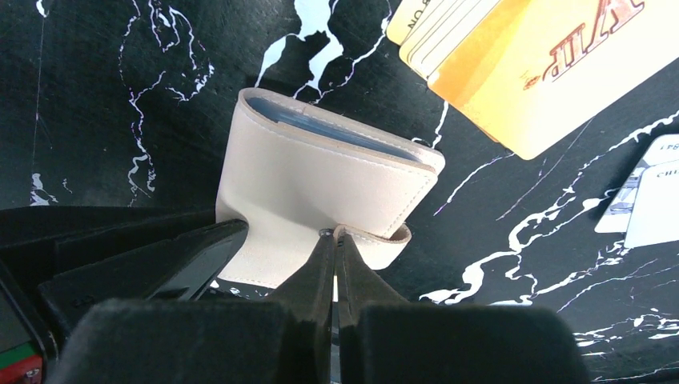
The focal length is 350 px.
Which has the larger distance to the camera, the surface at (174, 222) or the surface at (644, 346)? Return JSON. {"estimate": "surface at (644, 346)"}
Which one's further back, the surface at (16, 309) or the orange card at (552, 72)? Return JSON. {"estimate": "orange card at (552, 72)"}
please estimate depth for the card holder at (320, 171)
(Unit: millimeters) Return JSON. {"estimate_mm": 128}
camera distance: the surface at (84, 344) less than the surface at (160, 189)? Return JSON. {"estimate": true}
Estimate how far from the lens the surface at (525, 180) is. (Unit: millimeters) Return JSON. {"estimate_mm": 144}
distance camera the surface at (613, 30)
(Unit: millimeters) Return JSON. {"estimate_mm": 96}
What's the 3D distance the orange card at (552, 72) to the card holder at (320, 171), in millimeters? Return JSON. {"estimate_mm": 81}
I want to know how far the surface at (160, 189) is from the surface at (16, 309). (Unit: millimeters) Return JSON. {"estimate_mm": 78}
